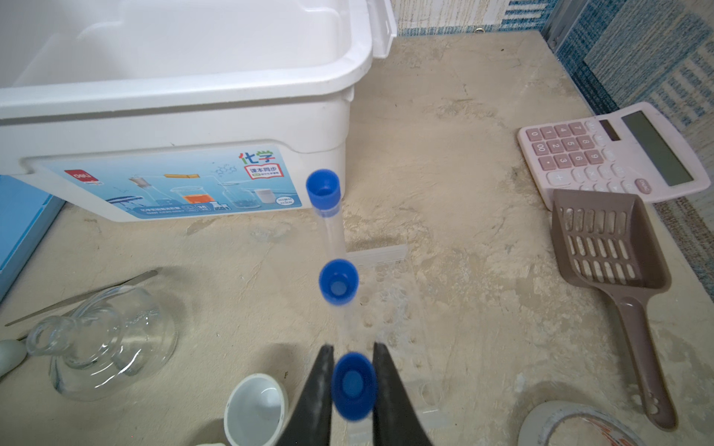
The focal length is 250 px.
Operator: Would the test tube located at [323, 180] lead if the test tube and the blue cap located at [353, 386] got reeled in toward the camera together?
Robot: no
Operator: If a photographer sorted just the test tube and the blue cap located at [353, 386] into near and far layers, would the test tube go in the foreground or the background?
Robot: the background
